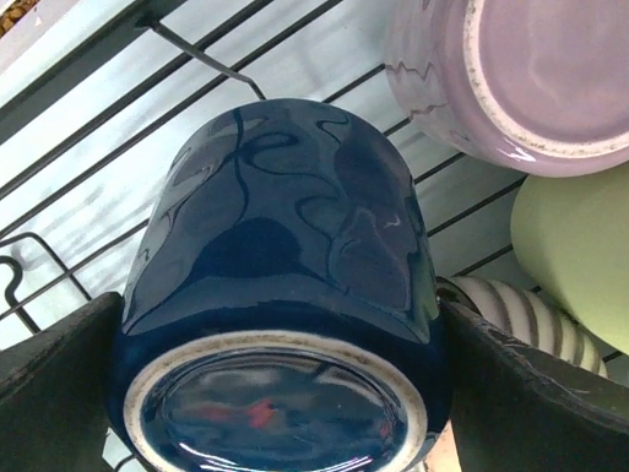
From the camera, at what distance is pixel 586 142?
0.513 feet

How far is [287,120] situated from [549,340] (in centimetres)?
12.7

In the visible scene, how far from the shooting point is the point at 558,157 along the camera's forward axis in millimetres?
158

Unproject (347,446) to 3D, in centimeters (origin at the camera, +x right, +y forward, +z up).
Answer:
(0.8, 12.1, -4.9)

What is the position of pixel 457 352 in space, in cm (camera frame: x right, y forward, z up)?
(3.4, 12.7, -2.8)

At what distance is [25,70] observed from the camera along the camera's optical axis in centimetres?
26.0

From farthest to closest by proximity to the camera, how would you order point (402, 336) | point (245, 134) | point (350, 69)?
1. point (350, 69)
2. point (245, 134)
3. point (402, 336)

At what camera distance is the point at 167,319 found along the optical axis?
10.1cm

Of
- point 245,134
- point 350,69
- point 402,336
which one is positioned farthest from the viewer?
point 350,69

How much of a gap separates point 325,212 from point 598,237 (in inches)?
4.33

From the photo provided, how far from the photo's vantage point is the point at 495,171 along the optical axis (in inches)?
10.55

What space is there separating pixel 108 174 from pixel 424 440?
21.9 centimetres

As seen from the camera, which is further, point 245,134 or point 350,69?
point 350,69

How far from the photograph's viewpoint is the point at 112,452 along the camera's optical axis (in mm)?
315

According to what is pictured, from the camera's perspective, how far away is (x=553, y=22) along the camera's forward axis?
5.85 inches

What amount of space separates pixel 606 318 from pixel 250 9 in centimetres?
20.0

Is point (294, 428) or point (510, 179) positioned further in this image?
point (510, 179)

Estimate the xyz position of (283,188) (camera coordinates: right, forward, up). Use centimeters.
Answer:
(-0.7, 12.4, 1.1)

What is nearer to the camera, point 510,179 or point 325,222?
point 325,222

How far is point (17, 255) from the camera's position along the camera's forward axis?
11.23 inches

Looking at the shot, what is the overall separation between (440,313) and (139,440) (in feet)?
0.258

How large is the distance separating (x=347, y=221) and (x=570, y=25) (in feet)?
0.289

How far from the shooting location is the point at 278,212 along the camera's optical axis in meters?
0.118
